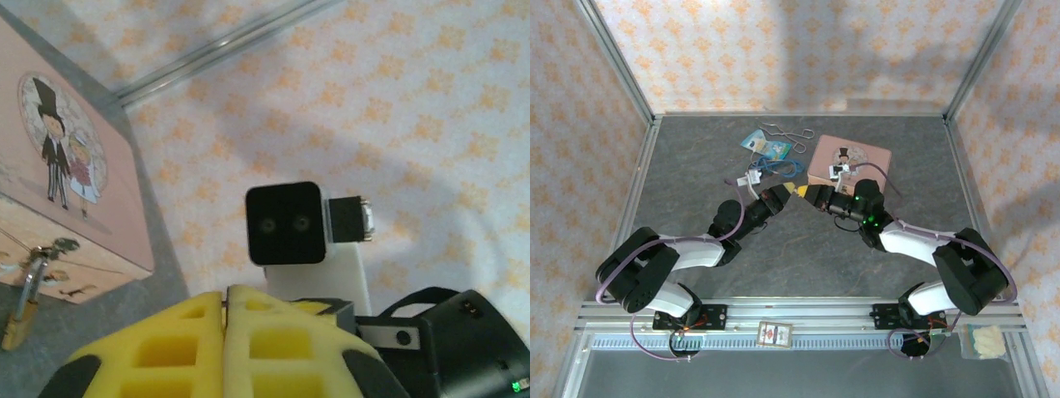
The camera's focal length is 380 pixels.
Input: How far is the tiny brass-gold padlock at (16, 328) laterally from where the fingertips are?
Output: 155 mm left
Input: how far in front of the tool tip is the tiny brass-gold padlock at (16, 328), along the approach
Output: 123 mm
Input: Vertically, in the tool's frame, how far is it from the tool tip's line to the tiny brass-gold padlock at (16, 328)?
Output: 152 mm down
